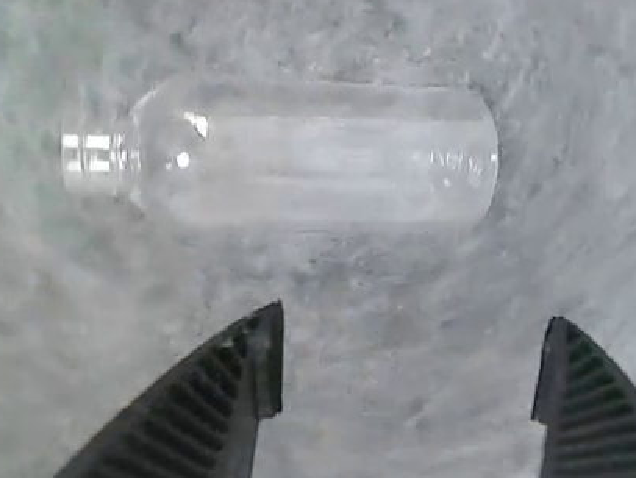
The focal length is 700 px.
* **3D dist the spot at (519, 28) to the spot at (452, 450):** 16.9 cm
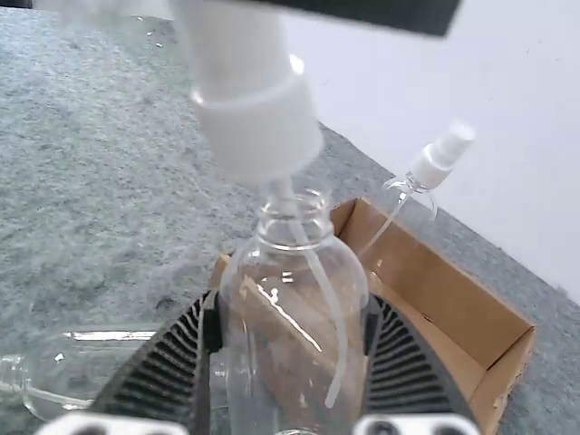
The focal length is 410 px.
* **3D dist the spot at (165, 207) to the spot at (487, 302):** 26.2 cm
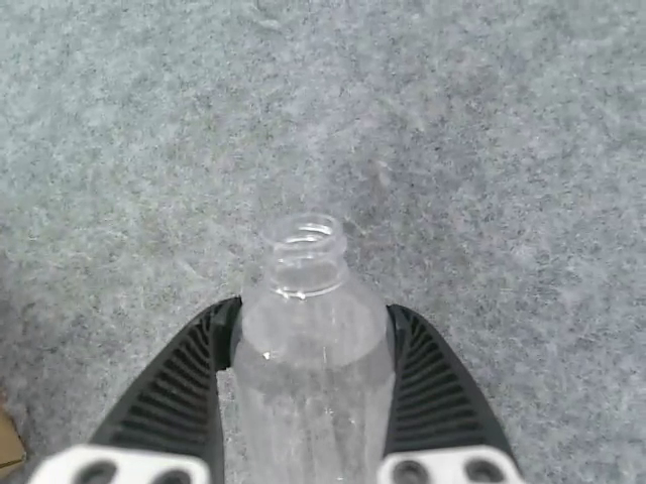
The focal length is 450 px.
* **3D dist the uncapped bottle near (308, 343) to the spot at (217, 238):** 10.6 cm
